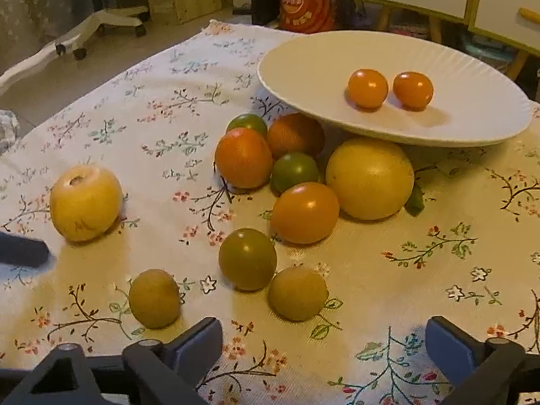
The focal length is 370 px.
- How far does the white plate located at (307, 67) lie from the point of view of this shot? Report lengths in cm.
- It's about 28.7 centimetres away.
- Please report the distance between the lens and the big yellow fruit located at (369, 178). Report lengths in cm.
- Roughly 19.5 centimetres.
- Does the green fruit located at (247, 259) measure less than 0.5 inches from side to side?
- no
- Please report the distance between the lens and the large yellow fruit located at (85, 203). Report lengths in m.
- 0.179 metres, roughly.
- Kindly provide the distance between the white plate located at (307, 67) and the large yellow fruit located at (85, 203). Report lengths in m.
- approx 0.203 metres
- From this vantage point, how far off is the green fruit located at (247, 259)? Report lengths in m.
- 0.166 metres, roughly.
